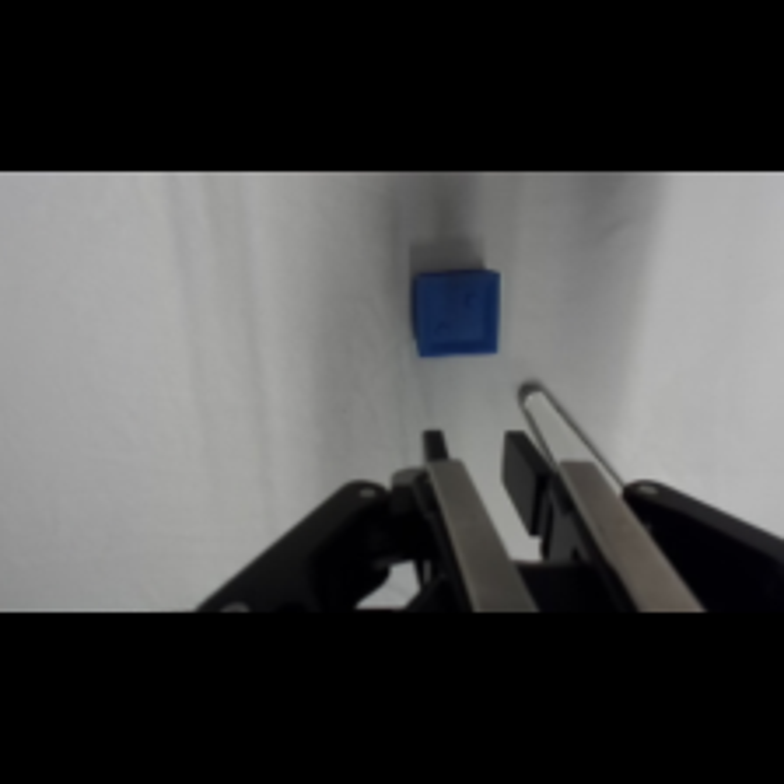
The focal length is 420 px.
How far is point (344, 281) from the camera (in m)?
0.33
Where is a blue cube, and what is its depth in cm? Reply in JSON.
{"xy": [456, 309], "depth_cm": 29.3}
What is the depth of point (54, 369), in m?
0.35
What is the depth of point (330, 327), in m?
0.34
